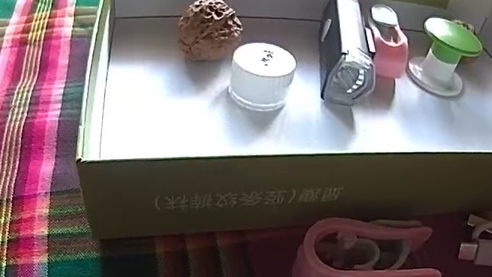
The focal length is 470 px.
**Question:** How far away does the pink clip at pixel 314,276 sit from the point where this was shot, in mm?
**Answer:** About 139 millimeters from the camera.

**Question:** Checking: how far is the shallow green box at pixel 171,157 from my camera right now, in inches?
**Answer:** The camera is 4.8 inches from the shallow green box at pixel 171,157.

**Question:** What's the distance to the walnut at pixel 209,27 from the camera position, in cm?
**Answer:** Close to 19.4 centimeters.

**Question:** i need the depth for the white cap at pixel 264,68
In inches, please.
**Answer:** The depth is 7.4 inches.

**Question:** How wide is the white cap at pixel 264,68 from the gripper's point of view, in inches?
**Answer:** About 1.0 inches across.

